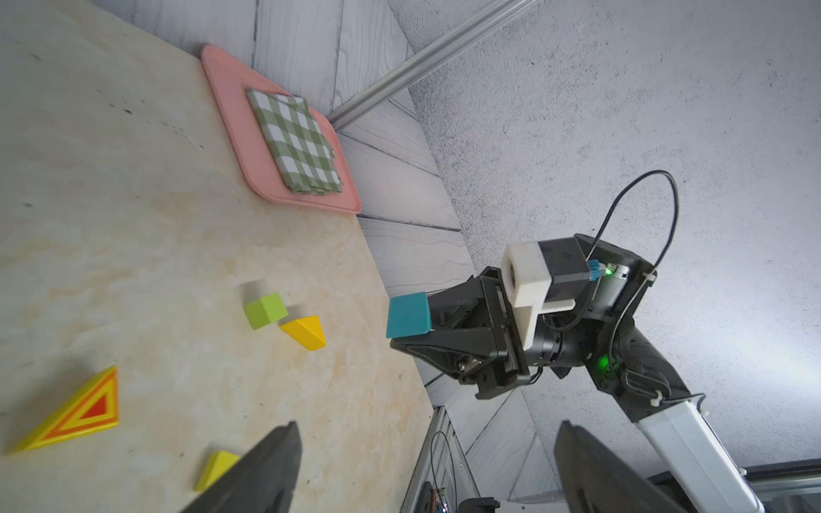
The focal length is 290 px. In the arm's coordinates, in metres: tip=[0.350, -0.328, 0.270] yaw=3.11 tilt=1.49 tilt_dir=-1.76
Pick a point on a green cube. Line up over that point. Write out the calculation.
Green cube: pixel (266, 311)
Going straight down, the gripper lands: below the picture
Offset right in the picture ~ 0.035 m
Offset up in the picture ~ 0.191 m
Picture right, in the arm's axes = (cos(yaw), sin(yaw)) = (cos(3.11), sin(3.11)) = (-1.000, 0.032)
Picture up, in the arm's axes = (-sin(yaw), cos(yaw)) = (-0.032, -1.000)
Move = offset right * picture right + offset up * picture up = 0.035 * (-1.000, 0.032) + 0.191 * (-0.032, -1.000) = (-0.041, -0.190) m
Goal = tip + move = (0.350, -0.328) + (-0.041, -0.190) = (0.309, -0.518) m
Length of the move = sqrt((-0.041)**2 + (-0.190)**2) = 0.194 m
Already lined up (within 0.02 m)? 0.194 >= 0.02, so no
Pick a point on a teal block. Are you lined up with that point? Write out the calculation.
Teal block: pixel (409, 312)
Going straight down, the gripper lands: below the picture
Offset right in the picture ~ 0.041 m
Offset up in the picture ~ 0.104 m
Picture right, in the arm's axes = (cos(yaw), sin(yaw)) = (cos(3.11), sin(3.11)) = (-1.000, 0.032)
Picture up, in the arm's axes = (-sin(yaw), cos(yaw)) = (-0.032, -1.000)
Move = offset right * picture right + offset up * picture up = 0.041 * (-1.000, 0.032) + 0.104 * (-0.032, -1.000) = (-0.044, -0.103) m
Goal = tip + move = (0.350, -0.328) + (-0.044, -0.103) = (0.306, -0.431) m
Length of the move = sqrt((-0.044)**2 + (-0.103)**2) = 0.112 m
Lined up (within 0.02 m)? 0.112 >= 0.02, so no
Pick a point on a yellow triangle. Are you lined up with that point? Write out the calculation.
Yellow triangle: pixel (90, 412)
Going straight down, the gripper lands: below the picture
Offset right in the picture ~ -0.029 m
Offset up in the picture ~ 0.052 m
Picture right, in the arm's axes = (cos(yaw), sin(yaw)) = (cos(3.11), sin(3.11)) = (-1.000, 0.032)
Picture up, in the arm's axes = (-sin(yaw), cos(yaw)) = (-0.032, -1.000)
Move = offset right * picture right + offset up * picture up = -0.029 * (-1.000, 0.032) + 0.052 * (-0.032, -1.000) = (0.027, -0.053) m
Goal = tip + move = (0.350, -0.328) + (0.027, -0.053) = (0.377, -0.381) m
Length of the move = sqrt(0.027**2 + (-0.053)**2) = 0.059 m
Lined up (within 0.02 m)? 0.059 >= 0.02, so no
